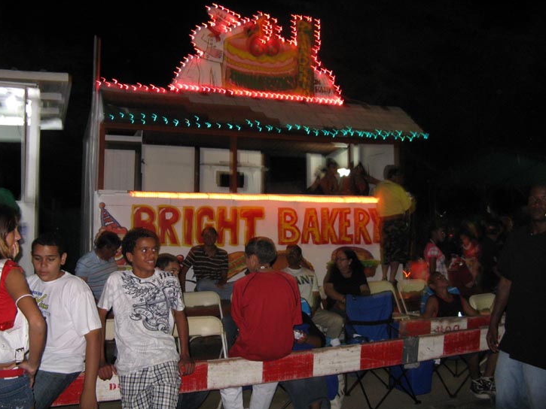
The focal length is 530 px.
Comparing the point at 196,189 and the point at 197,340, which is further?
the point at 196,189

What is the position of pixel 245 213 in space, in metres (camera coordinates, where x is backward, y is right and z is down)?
(-9.16, -0.47, 0.16)

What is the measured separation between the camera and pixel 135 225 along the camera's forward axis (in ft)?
27.4

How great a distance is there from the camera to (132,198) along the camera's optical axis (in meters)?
8.42

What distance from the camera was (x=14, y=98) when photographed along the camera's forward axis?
22.5 feet

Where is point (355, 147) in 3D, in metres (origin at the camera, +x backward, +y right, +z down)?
(-11.07, 1.72, -1.19)

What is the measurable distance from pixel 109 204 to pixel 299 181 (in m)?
5.02

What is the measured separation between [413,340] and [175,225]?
4765mm

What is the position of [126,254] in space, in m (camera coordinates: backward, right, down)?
(-3.62, -1.00, 0.34)

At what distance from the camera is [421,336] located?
5.12 m

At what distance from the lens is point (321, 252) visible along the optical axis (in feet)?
31.4

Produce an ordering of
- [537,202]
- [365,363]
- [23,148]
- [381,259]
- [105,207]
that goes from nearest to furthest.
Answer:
[537,202] → [365,363] → [23,148] → [105,207] → [381,259]

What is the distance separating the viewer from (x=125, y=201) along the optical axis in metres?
8.38

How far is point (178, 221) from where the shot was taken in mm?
8684

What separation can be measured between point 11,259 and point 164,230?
589cm

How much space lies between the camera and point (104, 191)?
8.28 meters

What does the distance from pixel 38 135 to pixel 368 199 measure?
5785mm

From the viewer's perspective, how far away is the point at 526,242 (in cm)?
376

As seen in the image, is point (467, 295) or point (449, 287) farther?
point (467, 295)

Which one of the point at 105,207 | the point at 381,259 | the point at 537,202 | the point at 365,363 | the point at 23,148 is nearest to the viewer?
the point at 537,202

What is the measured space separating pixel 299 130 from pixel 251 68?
1893 millimetres

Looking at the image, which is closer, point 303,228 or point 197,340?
point 197,340

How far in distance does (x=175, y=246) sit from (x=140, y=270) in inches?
205
